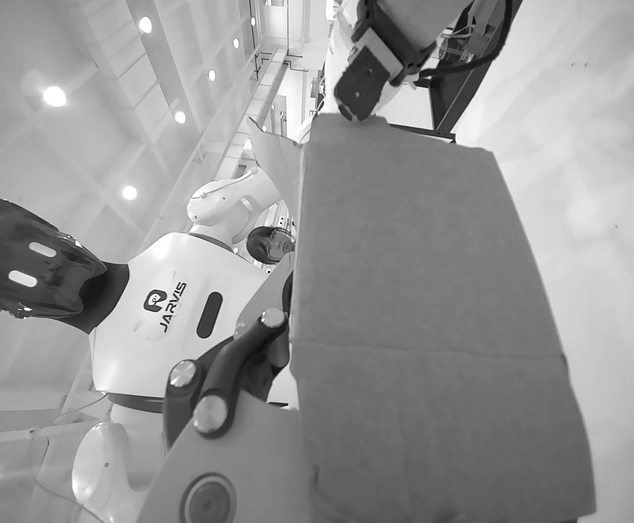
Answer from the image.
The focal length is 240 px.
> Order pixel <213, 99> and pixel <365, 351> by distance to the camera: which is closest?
Pixel <365, 351>
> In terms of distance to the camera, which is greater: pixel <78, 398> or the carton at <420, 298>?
Pixel <78, 398>
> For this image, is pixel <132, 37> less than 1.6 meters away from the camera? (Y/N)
N
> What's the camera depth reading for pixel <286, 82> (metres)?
About 6.22 meters
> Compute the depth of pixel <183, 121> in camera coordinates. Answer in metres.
About 4.72 meters
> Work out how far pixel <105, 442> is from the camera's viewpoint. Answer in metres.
About 0.30 meters
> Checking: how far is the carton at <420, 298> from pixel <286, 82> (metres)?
About 7.70 meters
